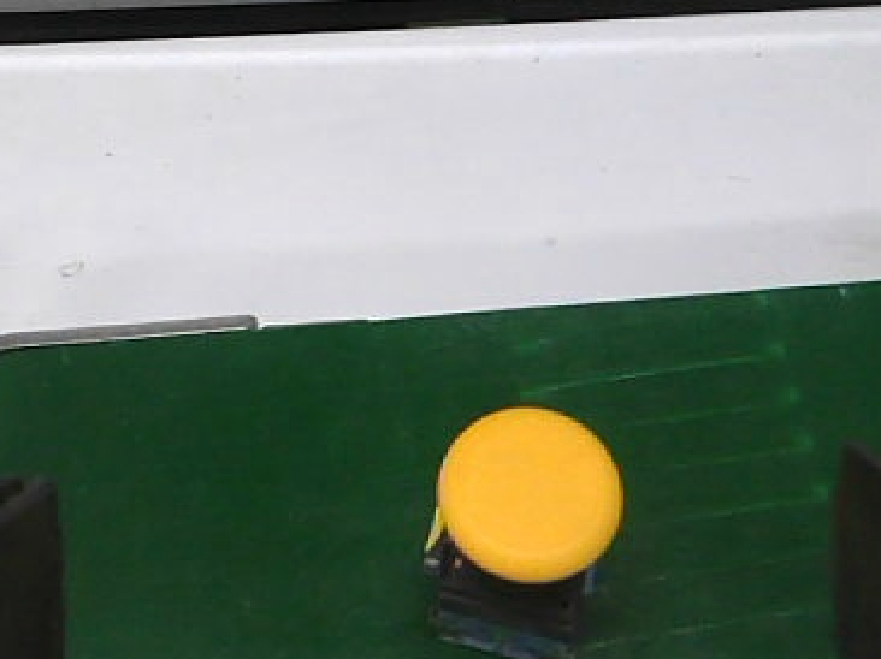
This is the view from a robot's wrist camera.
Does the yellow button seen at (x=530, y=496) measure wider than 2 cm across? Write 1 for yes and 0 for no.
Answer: 1
